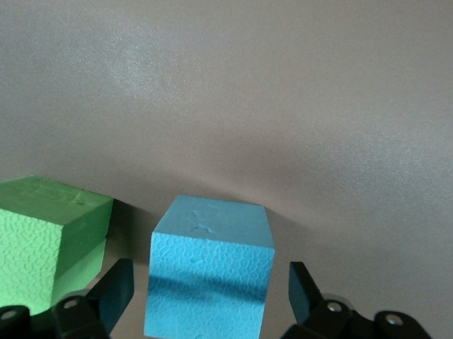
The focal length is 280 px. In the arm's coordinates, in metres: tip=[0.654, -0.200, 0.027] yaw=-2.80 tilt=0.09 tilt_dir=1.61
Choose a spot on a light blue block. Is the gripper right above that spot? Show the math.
Light blue block: at (209, 275)
Where the gripper would land: (211, 275)
Error right in the picture ~ 0.003 m
Error up in the picture ~ 0.017 m
Picture right, in the arm's axes = (cos(yaw), sin(yaw)) = (cos(-2.80), sin(-2.80)) = (-0.942, -0.335)
Picture up, in the arm's axes = (-sin(yaw), cos(yaw)) = (0.335, -0.942)
Move = error right * picture right + error up * picture up = 0.003 * (-0.942, -0.335) + 0.017 * (0.335, -0.942) = (0.003, -0.017) m
New position = tip + move = (0.654, -0.200) + (0.003, -0.017) = (0.657, -0.217) m
Length of the move = sqrt(0.003**2 + (-0.017)**2) = 0.017 m
Lined up (within 0.02 m)? 0.017 < 0.02, so yes
